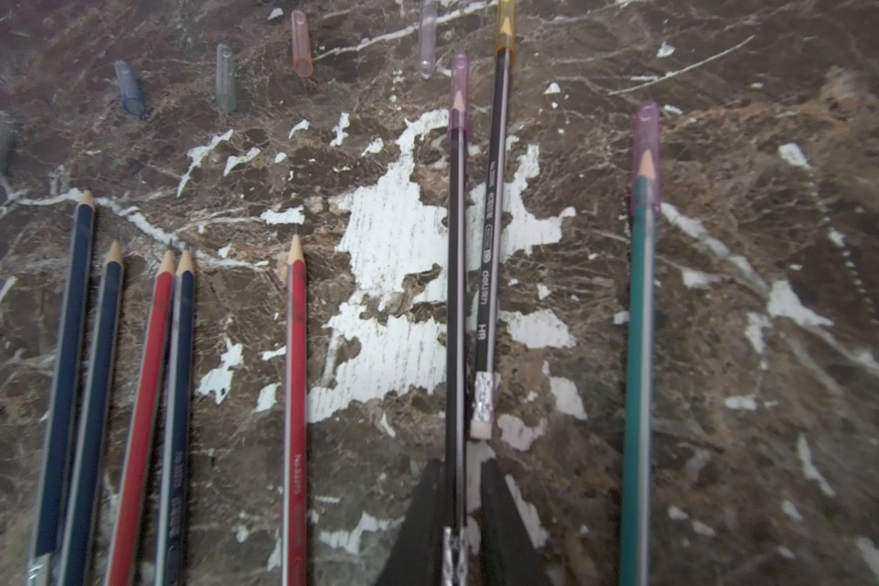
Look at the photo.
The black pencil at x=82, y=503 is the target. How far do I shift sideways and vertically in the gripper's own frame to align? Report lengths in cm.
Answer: Left: 13.8cm, down: 3.3cm
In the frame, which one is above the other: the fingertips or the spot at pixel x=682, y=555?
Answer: The fingertips
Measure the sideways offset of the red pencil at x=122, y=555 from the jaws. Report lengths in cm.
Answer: Left: 11.4cm
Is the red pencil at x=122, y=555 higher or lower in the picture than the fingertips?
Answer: Lower
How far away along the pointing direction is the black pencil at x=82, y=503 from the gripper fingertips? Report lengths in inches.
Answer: Approximately 0.5in
